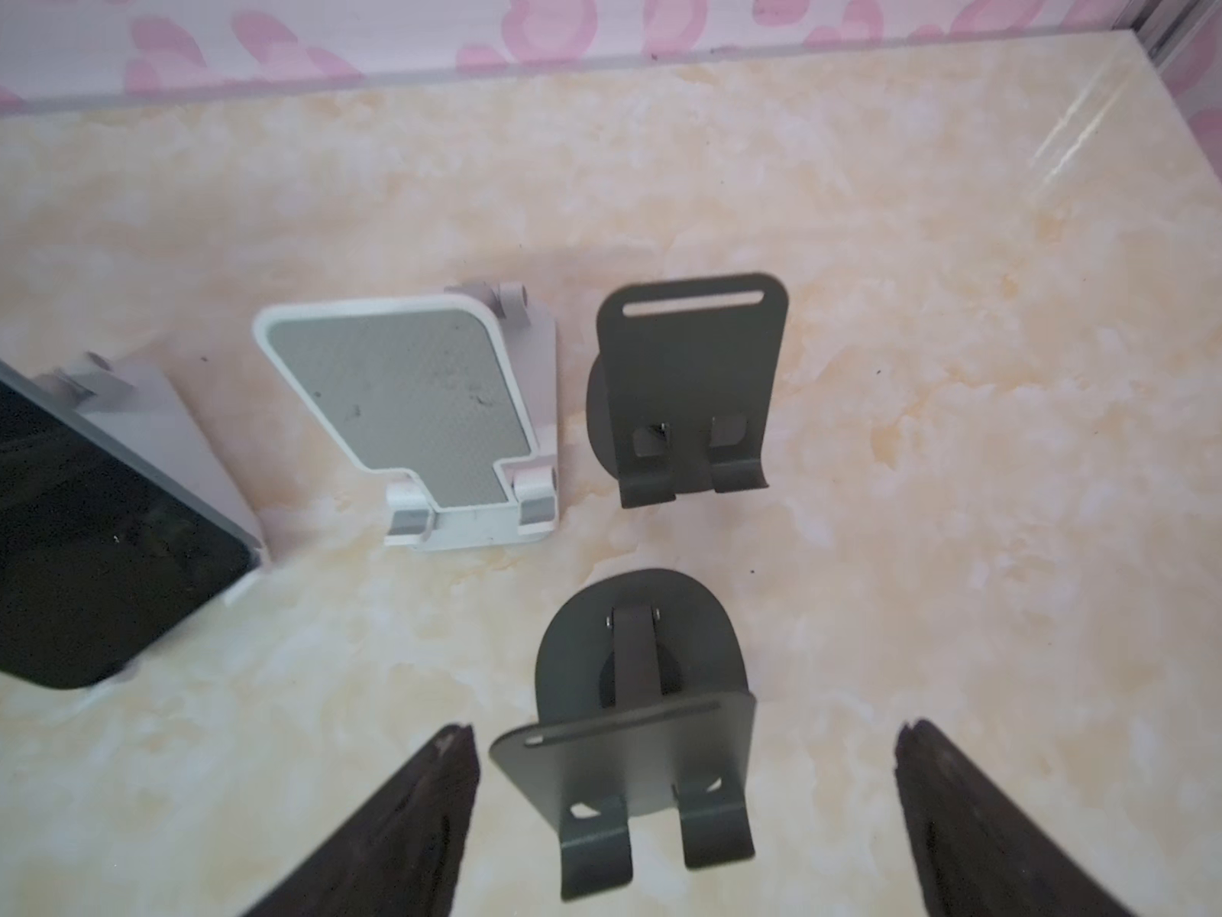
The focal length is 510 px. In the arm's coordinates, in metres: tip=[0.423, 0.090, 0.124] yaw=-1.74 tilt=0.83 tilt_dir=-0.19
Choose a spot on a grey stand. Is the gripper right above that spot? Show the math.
Grey stand: pixel (635, 743)
Where the gripper would land: (683, 741)
Error right in the picture ≈ -0.011 m
Error up in the picture ≈ -0.001 m
Picture right, in the arm's axes = (cos(yaw), sin(yaw)) = (cos(-1.74), sin(-1.74)) = (-0.168, -0.986)
Picture up, in the arm's axes = (-sin(yaw), cos(yaw)) = (0.986, -0.168)
Move = error right × picture right + error up × picture up = -0.011 × (-0.168, -0.986) + (-0.001) × (0.986, -0.168) = (0.001, 0.011) m
Target = tip + move = (0.423, 0.090) + (0.001, 0.011) = (0.424, 0.101) m
Length of the move = √(0.001² + 0.011²) = 0.011 m
Lined up (within 0.02 m)? 0.011 < 0.02, so yes
